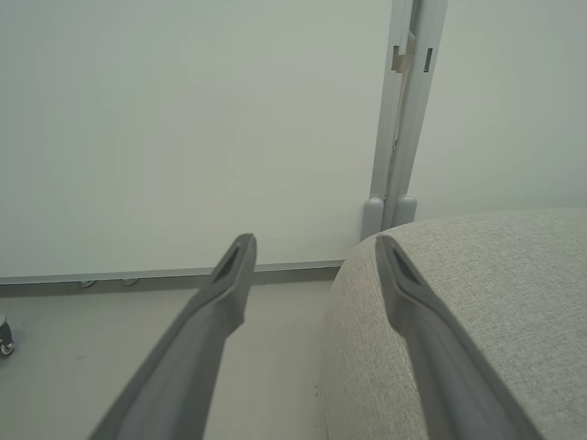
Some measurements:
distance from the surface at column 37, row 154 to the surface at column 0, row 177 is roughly 88 mm
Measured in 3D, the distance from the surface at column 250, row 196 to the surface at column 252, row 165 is 60 mm.
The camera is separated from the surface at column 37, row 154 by 490 mm.
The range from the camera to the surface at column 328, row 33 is 424 mm.
